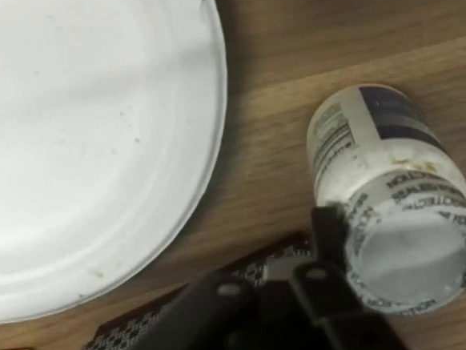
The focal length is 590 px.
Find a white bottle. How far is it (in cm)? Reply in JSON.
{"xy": [383, 167], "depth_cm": 16.5}
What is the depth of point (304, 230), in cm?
25.4
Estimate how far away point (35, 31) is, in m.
0.21
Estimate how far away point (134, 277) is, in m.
0.26
